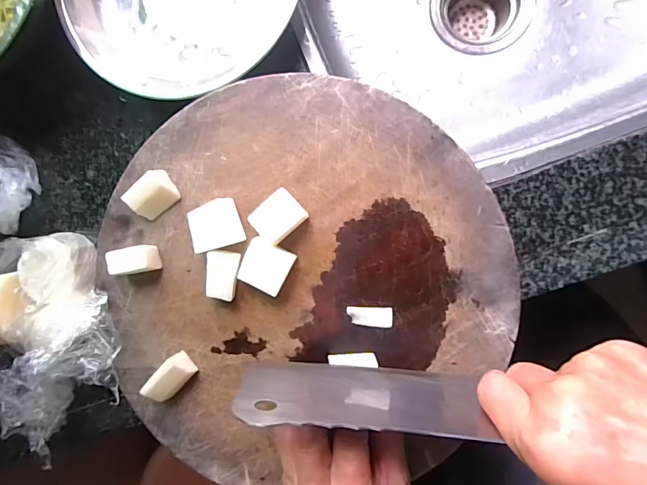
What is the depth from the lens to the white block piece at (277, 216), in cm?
30.1
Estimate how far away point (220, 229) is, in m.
0.304
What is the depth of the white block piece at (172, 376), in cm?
31.3
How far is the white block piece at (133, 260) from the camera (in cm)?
31.9
